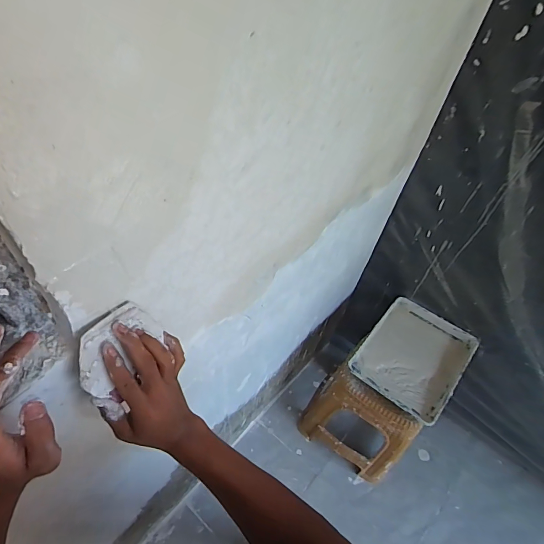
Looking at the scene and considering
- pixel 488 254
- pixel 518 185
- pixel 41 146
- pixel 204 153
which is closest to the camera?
pixel 41 146

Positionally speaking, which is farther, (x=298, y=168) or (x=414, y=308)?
(x=414, y=308)

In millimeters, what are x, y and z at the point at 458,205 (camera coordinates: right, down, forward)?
(455, -157, 974)

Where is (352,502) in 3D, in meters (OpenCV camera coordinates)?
(0.278, 0.802, 1.249)

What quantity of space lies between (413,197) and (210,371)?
2.331ft

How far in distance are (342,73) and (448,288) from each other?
0.813 meters

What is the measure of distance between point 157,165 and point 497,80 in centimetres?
76.6

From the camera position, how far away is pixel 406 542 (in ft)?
3.732

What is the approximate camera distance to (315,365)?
1.582 metres

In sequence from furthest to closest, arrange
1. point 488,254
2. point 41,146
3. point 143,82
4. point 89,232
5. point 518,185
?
point 488,254, point 518,185, point 89,232, point 143,82, point 41,146

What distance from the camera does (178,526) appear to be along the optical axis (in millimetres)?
1160

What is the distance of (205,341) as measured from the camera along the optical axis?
605 mm

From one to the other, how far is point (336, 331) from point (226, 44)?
141.5cm

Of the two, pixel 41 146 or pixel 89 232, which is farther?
pixel 89 232

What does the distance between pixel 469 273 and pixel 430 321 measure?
205 millimetres

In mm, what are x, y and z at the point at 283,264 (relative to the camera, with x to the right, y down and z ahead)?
(19, -10, 675)

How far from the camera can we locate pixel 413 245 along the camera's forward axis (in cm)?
112.1

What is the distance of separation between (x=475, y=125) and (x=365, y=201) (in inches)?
11.00

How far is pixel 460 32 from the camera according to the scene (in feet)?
2.320

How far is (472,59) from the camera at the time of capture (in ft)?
2.627

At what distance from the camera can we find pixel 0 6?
0.605 ft

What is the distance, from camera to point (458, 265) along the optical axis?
44.31 inches

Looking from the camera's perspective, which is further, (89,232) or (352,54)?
(352,54)
